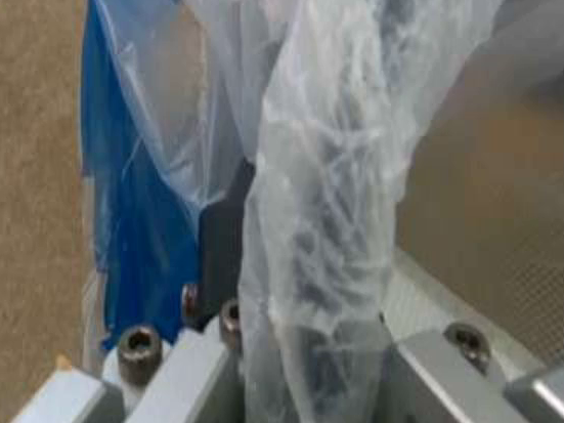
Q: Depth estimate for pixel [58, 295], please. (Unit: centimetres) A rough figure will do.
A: Approximately 44cm.
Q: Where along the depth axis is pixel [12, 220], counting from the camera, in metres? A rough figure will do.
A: Depth: 0.45m.
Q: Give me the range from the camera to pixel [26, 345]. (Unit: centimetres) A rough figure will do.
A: Maybe 42cm.
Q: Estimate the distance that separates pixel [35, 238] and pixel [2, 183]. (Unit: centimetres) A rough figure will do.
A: Roughly 5cm in a straight line.
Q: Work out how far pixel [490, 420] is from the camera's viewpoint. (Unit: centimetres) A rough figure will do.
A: I'd say 8cm.
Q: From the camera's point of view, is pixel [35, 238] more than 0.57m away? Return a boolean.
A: False
